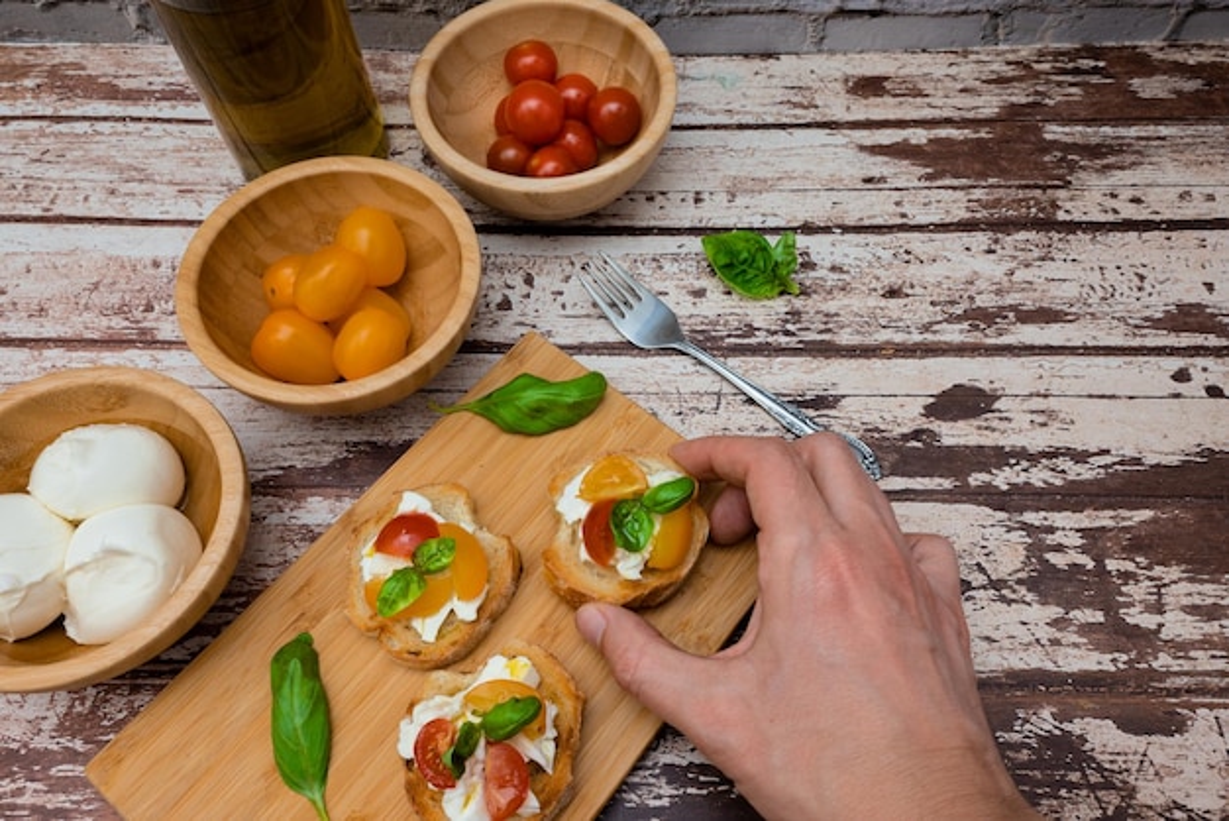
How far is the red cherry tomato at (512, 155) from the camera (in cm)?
56.7
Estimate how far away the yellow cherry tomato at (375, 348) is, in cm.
49.5
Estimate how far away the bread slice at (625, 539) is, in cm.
47.0
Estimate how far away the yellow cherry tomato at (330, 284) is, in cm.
50.0
